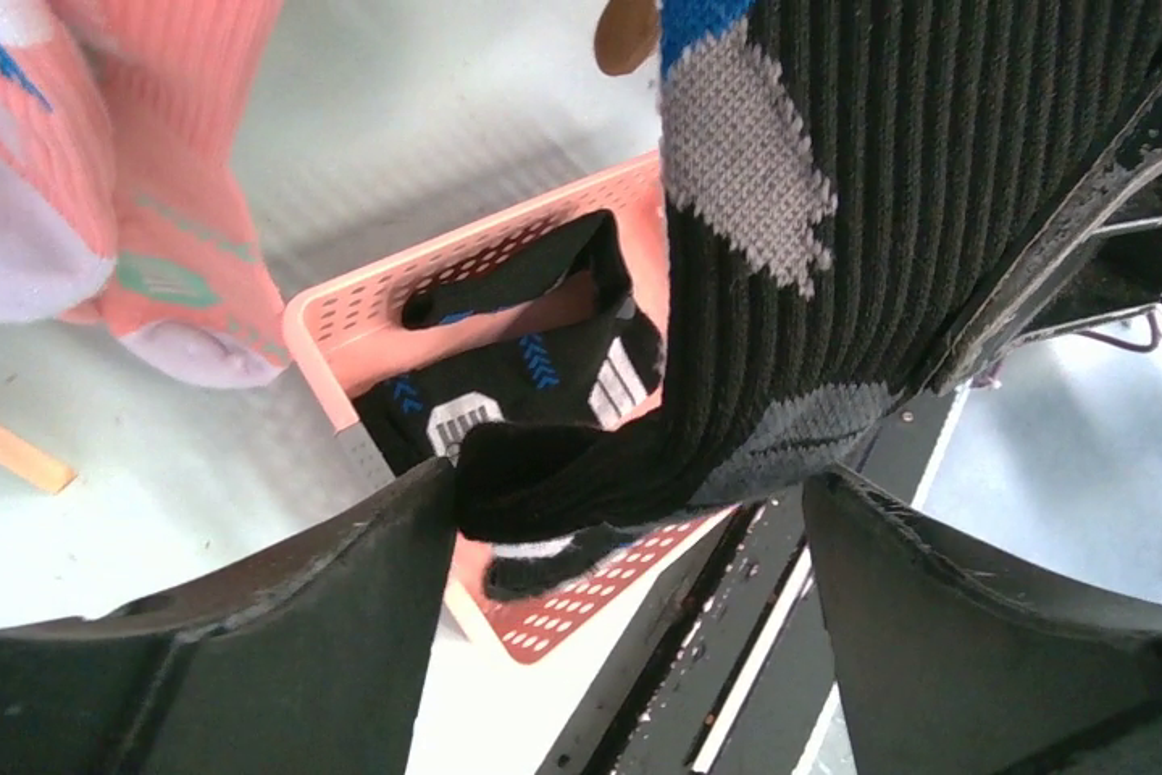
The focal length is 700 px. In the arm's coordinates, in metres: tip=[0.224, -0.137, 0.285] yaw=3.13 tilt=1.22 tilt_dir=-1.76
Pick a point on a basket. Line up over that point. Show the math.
Basket: at (354, 347)
Where the gripper would land: (628, 472)
Offset right in the picture ≈ -0.043 m
Offset up in the picture ≈ 0.117 m
Picture right, in the arm's axes = (cos(yaw), sin(yaw)) = (cos(3.13), sin(3.13)) = (-1.000, 0.012)
Picture up, in the arm's axes = (-sin(yaw), cos(yaw)) = (-0.012, -1.000)
Move = offset right * picture right + offset up * picture up = -0.043 * (-1.000, 0.012) + 0.117 * (-0.012, -1.000) = (0.042, -0.118) m
Goal = tip + move = (0.224, -0.137) + (0.042, -0.118) = (0.266, -0.255) m
Distance to move = sqrt(0.042^2 + (-0.118)^2) = 0.125 m
Lined up to begin with (within 0.02 m)? 0.125 >= 0.02, so no
